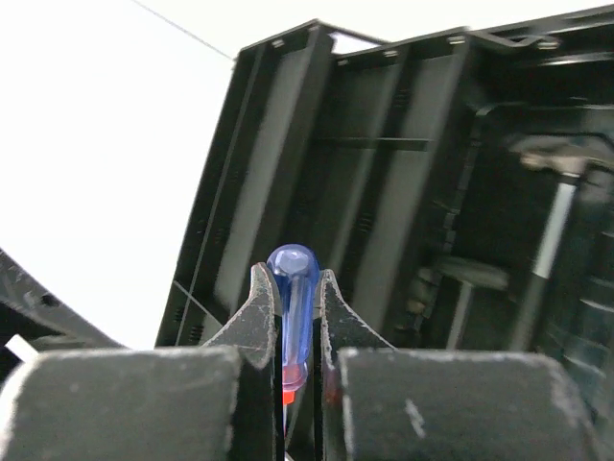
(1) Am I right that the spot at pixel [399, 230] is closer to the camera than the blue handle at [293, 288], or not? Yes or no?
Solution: No.
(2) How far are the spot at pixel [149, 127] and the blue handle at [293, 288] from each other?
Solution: Approx. 67.3 centimeters.
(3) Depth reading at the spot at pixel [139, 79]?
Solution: Approx. 66.6 centimeters.
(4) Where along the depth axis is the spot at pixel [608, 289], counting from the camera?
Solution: Approx. 30.7 centimeters.
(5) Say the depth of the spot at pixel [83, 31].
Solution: Approx. 59.9 centimeters.
